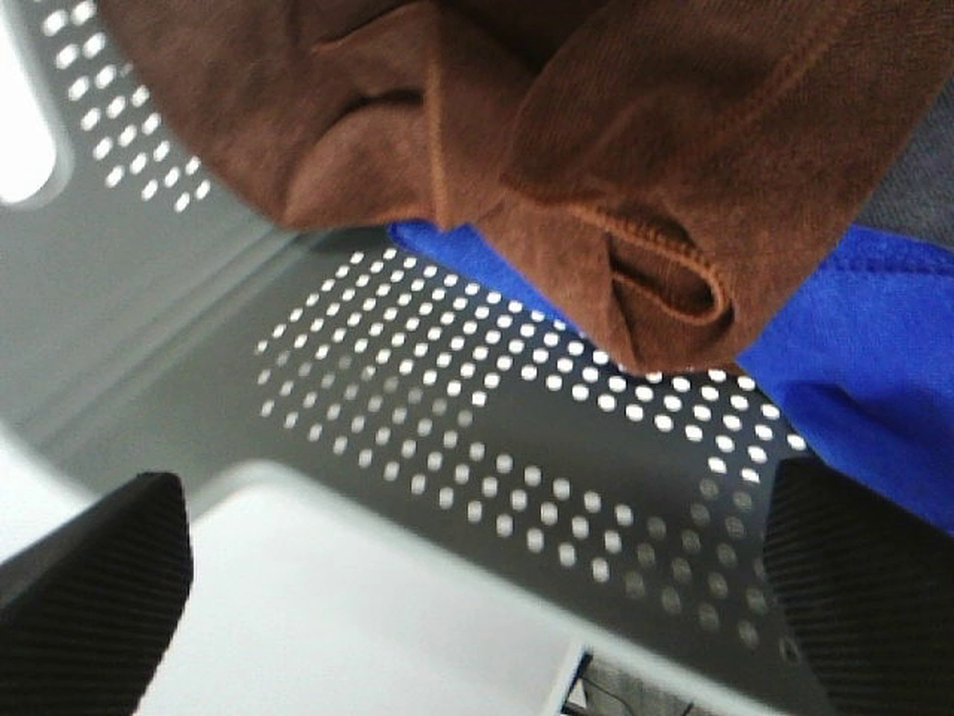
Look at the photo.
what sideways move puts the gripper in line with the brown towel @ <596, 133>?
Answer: 3.0 centimeters right.
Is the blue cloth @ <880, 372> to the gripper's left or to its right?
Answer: Right.
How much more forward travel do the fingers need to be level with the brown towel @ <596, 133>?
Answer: About 7.9 centimeters.
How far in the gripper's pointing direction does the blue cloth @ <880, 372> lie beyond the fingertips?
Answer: About 10.1 centimeters.
